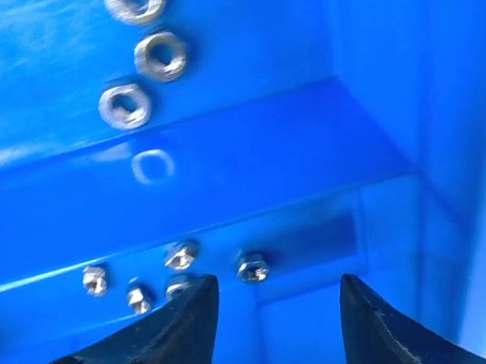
Since the bright blue rectangular plastic tray near <347, 126> won't move, the tiny silver nut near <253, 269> must go to the right in the image to meet it.
Looking at the image, the tiny silver nut is positioned relative to the bright blue rectangular plastic tray near <347, 126> in this vertical direction: down.
